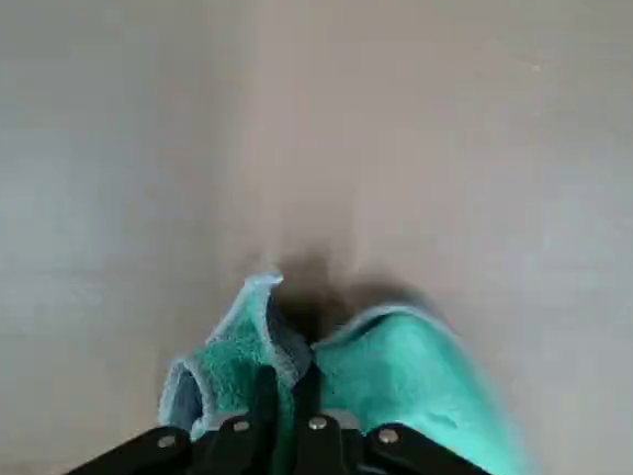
### Point 9,297 or the green cloth near 414,373: which one is farther away from the camera?
Point 9,297.

### is the camera less than 63 millimeters away from point 615,180
(Y/N)
N.

### Please determine whether point 452,415 is closer to the camera than point 323,463. (Y/N)
N.

### What's the camera's distance to point 83,355? A rough figure will do.
178 millimeters.

### Let me know the depth of point 534,59. A rough figure will do.
138 millimeters.

### What is the distance between the camera and point 544,250? A rough figure will do.
150 millimeters.

### Say how far the green cloth near 414,373 is from point 544,250. A rough figure will do.
64 millimeters.

